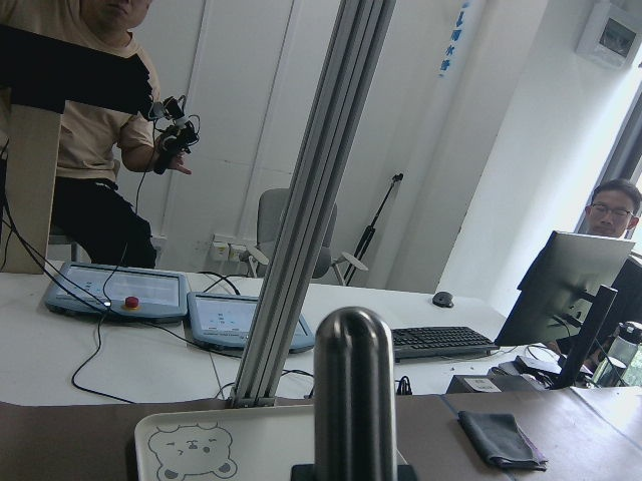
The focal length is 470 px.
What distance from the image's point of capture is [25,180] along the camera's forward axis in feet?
3.50

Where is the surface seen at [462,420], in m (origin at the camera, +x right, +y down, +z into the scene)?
(0.259, 0.325, 0.854)

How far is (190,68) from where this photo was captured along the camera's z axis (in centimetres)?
233.2

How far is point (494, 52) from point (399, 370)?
1.89 metres

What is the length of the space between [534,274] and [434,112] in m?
1.70

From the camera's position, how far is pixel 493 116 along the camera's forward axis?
236.8 centimetres

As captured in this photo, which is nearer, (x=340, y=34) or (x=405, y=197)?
(x=340, y=34)

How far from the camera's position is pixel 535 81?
7.593 ft

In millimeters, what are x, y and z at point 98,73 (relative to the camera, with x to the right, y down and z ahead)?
(-492, -376, 1030)

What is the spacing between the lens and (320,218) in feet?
2.12

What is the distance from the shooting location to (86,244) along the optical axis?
1430mm

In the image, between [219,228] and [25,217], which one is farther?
[219,228]

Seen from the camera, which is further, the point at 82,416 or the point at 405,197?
the point at 405,197

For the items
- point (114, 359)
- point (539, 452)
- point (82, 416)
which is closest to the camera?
point (82, 416)

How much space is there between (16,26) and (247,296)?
0.99m

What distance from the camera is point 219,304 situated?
1.20 m

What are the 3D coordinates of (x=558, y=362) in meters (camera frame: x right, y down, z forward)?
(0.768, 0.387, 1.511)

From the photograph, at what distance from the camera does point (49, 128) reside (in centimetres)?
105.6

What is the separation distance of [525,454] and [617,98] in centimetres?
252.7

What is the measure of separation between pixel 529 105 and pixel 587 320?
1469 millimetres

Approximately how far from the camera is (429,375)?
1211 millimetres

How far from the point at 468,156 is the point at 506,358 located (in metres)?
1.34

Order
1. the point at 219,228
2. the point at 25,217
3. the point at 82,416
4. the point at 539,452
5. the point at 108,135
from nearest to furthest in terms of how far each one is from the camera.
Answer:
the point at 82,416
the point at 539,452
the point at 25,217
the point at 108,135
the point at 219,228
